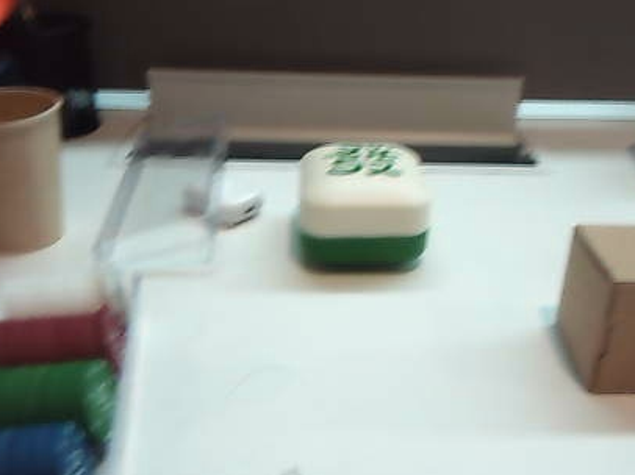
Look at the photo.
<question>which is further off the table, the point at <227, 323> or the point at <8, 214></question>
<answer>the point at <8, 214></answer>
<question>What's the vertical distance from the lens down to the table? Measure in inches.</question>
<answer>9.7 inches</answer>
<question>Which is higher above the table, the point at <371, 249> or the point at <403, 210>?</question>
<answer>the point at <403, 210></answer>
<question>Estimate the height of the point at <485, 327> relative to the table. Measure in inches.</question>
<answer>0.0 inches</answer>
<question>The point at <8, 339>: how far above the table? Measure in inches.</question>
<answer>1.5 inches</answer>
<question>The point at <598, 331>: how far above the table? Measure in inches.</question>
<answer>1.4 inches</answer>
